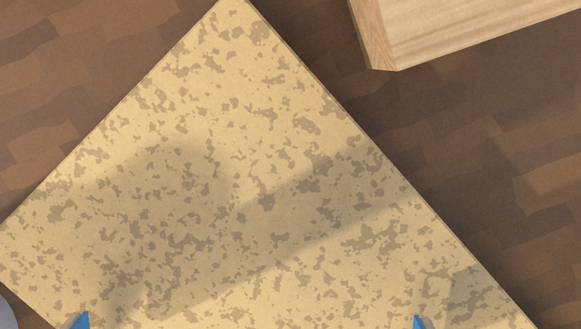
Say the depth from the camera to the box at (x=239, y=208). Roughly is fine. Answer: The box at (x=239, y=208) is at a depth of 130 millimetres.
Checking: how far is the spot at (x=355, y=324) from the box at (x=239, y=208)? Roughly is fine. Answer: Taking depth into account, the spot at (x=355, y=324) and the box at (x=239, y=208) are 57 millimetres apart.
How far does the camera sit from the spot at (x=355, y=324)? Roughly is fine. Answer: From where the picture was taken, the spot at (x=355, y=324) is about 139 millimetres away.
